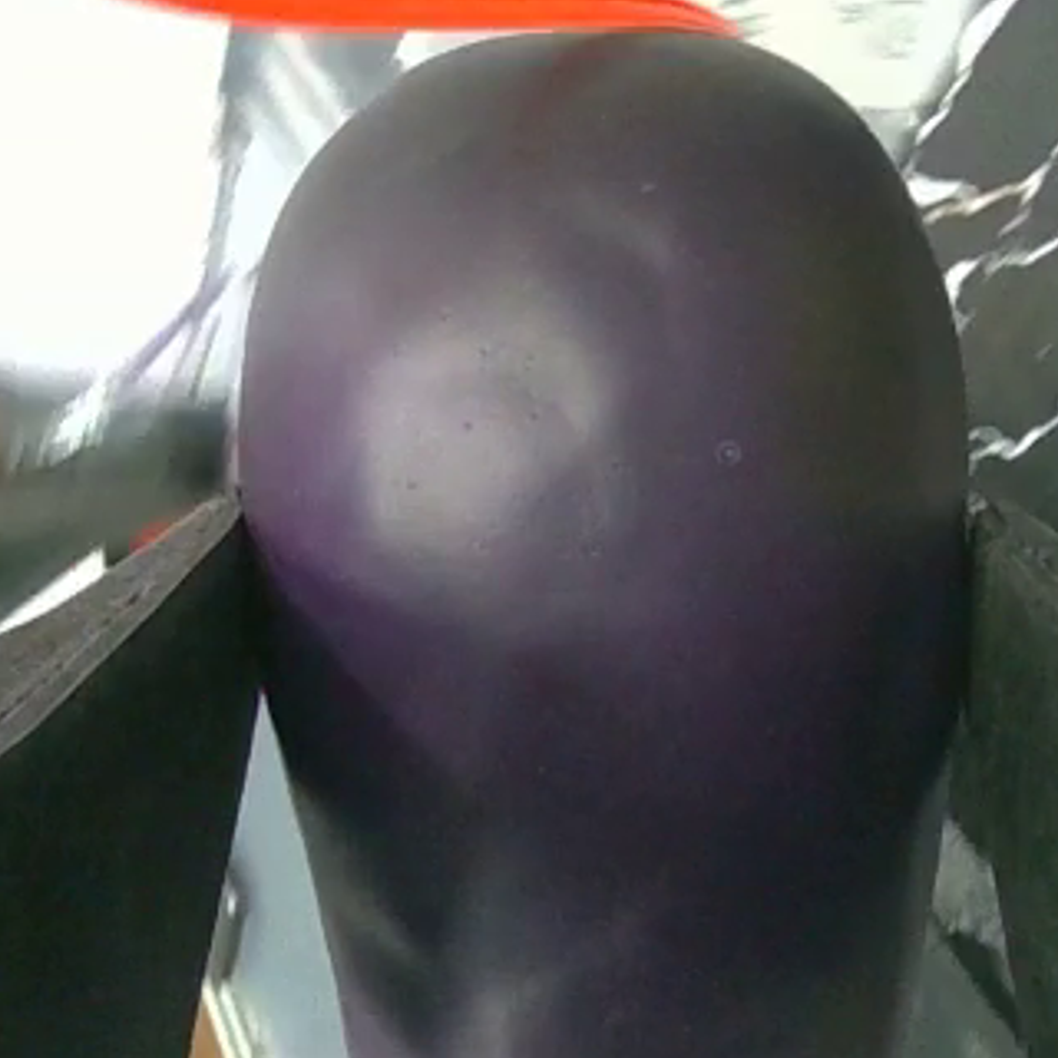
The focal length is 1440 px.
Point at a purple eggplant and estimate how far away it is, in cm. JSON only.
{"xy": [606, 362], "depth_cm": 11.6}
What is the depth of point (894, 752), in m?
0.130
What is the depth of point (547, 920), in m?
0.128
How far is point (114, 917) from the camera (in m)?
0.102
